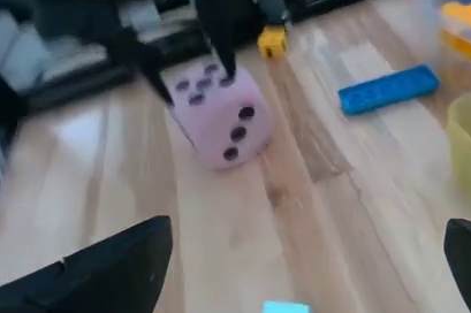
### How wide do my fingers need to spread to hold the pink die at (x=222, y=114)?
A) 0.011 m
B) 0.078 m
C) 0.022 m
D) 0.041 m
B

